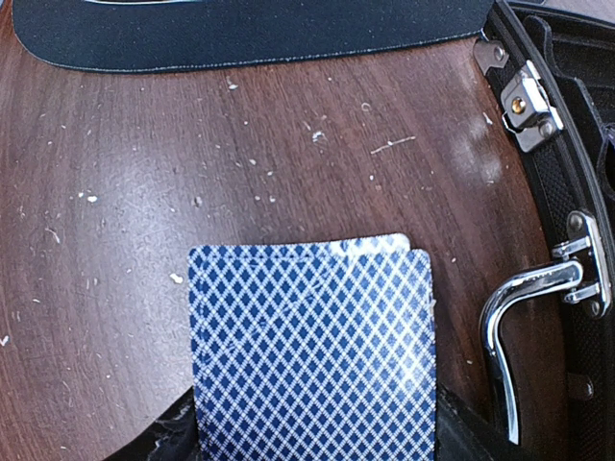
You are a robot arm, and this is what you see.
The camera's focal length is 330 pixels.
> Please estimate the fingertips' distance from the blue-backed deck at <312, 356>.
2.7 cm
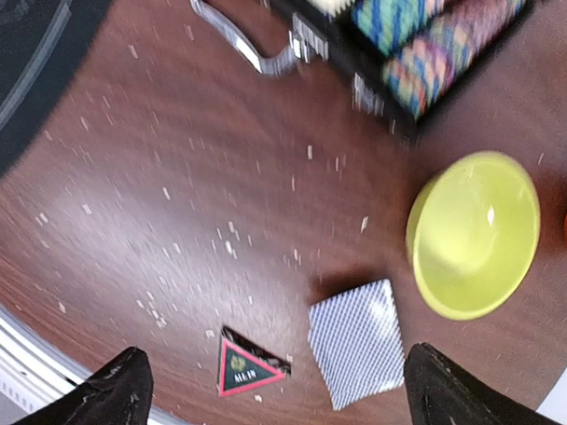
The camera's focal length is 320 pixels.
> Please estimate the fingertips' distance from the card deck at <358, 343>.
14.9 cm
